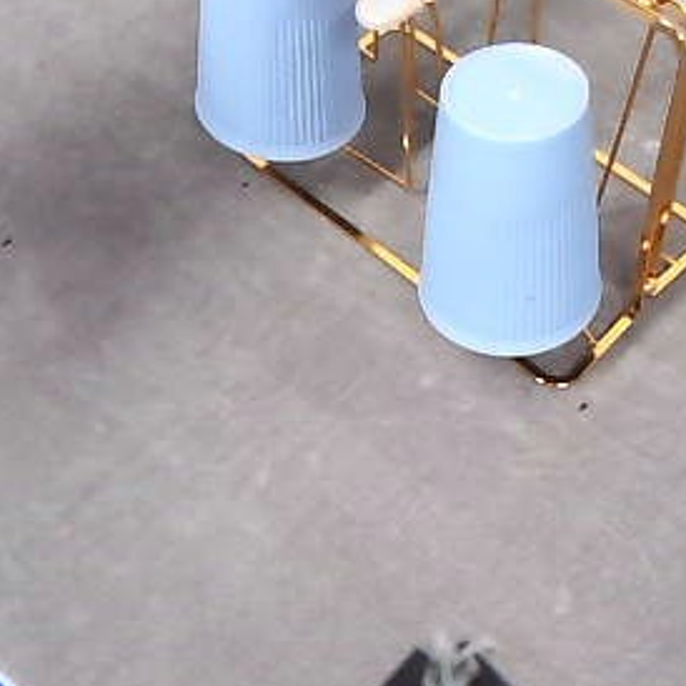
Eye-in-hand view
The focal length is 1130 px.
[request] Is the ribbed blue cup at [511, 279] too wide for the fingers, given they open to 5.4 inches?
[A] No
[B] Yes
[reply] [A] No
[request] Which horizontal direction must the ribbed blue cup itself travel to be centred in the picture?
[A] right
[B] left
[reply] [B] left
